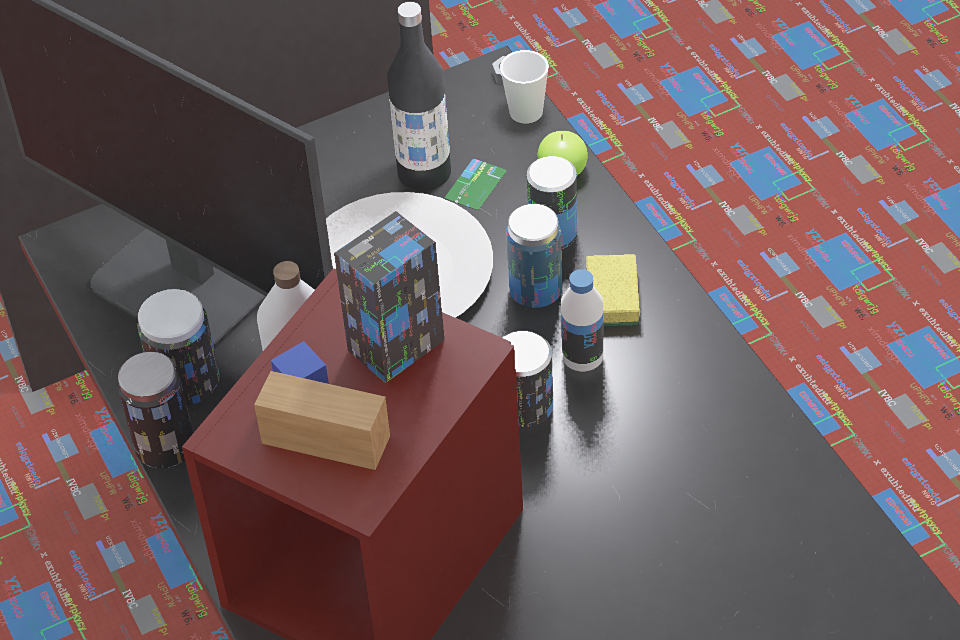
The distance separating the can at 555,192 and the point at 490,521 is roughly 0.50 m.
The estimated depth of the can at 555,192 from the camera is 2.91 m.
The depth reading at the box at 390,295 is 2.37 m.
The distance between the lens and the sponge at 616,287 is 2.92 m.
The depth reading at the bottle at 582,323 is 2.79 m.
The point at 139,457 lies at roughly 2.79 m from the camera.
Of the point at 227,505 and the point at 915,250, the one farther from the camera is the point at 915,250.
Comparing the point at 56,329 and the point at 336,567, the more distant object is the point at 56,329.
